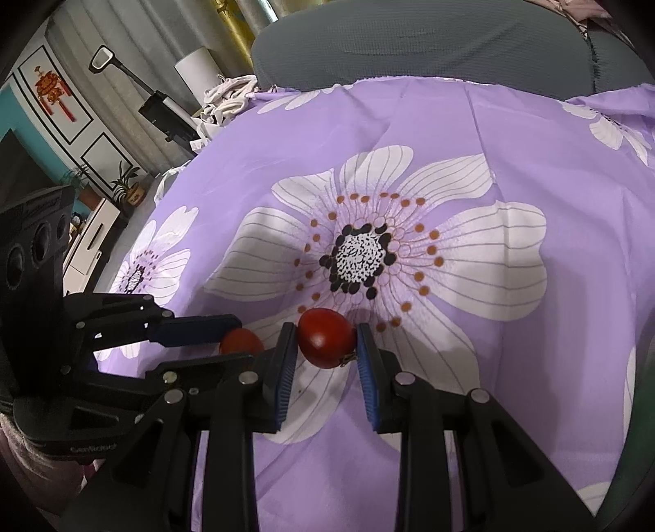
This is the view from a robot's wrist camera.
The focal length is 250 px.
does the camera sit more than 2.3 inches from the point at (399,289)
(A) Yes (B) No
A
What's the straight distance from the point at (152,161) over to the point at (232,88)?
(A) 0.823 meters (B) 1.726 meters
B
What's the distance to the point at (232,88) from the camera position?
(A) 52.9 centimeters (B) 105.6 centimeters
A
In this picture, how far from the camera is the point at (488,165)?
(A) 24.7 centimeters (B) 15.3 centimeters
B
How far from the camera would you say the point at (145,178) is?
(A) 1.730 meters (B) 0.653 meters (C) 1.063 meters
A
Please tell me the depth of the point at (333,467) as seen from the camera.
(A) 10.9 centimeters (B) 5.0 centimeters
A
